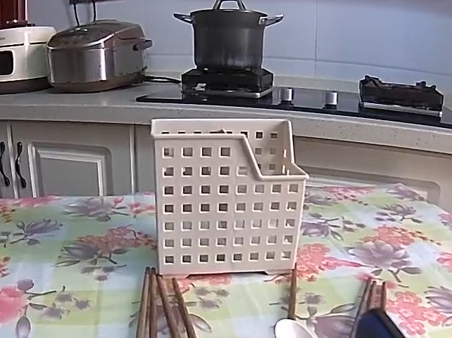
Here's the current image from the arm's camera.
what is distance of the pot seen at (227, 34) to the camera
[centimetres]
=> Approximately 104.9 cm.
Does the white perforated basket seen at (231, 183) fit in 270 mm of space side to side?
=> Yep.
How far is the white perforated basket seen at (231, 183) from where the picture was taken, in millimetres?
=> Approximately 401 mm.
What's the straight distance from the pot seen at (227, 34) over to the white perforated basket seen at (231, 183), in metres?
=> Approximately 0.765 m.
